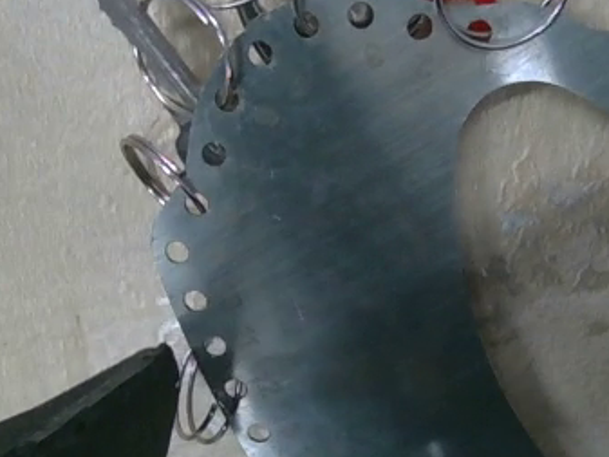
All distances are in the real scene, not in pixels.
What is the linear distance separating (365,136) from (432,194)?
0.051 feet

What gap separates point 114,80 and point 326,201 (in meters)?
0.047

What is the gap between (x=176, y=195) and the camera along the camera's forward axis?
142 mm

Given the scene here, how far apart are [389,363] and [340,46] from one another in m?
0.060

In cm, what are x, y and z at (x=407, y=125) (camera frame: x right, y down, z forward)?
(1.8, -1.8, 13.3)

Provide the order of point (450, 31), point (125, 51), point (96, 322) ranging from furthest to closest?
1. point (96, 322)
2. point (125, 51)
3. point (450, 31)

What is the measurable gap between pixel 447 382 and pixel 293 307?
0.106 ft

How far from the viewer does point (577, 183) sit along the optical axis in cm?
13.7

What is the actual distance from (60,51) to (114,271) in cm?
4.5

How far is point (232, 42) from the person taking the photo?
5.16 inches

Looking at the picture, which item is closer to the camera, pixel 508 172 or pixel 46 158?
pixel 508 172

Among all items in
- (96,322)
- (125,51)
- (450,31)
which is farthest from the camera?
(96,322)

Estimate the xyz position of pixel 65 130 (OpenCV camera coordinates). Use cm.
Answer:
(-4.5, -1.9, 15.9)

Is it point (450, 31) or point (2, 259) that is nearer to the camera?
point (450, 31)

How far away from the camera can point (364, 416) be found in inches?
5.99

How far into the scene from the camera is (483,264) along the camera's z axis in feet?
0.481

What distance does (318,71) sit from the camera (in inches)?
5.17

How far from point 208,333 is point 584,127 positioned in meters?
0.078

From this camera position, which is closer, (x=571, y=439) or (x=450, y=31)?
(x=450, y=31)

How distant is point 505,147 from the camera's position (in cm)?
13.8

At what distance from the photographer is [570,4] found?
128 mm

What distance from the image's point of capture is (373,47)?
129 mm

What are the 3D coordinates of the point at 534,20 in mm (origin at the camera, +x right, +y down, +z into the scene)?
(38, -34, 124)
